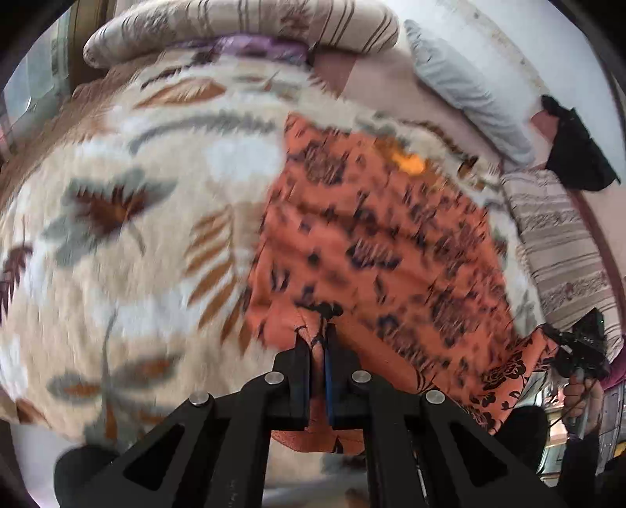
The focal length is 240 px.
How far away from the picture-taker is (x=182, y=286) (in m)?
0.18

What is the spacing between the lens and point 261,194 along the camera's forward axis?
0.26m

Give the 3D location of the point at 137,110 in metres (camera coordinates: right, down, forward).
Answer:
(-0.279, -0.253, 0.243)

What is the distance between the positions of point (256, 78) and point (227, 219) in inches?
14.97

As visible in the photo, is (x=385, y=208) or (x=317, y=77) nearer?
(x=385, y=208)

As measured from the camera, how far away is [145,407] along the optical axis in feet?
0.41

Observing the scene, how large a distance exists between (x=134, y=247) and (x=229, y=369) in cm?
13.5

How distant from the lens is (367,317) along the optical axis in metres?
0.22

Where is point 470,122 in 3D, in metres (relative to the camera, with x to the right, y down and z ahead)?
(0.492, -0.455, 0.520)

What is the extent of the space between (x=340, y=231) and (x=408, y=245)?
0.10m

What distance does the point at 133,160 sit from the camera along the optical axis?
20.7cm

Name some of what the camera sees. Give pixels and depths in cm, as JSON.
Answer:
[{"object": "orange floral cloth", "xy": [375, 250], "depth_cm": 25.8}, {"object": "leaf-print blanket", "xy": [117, 242], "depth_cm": 16.3}]

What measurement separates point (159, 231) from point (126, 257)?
40mm

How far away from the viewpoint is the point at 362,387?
71 mm

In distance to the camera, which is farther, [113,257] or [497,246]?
[497,246]

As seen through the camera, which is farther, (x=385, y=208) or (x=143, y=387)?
(x=385, y=208)

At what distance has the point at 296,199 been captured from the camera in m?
0.24

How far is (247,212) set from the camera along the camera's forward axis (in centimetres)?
23.5
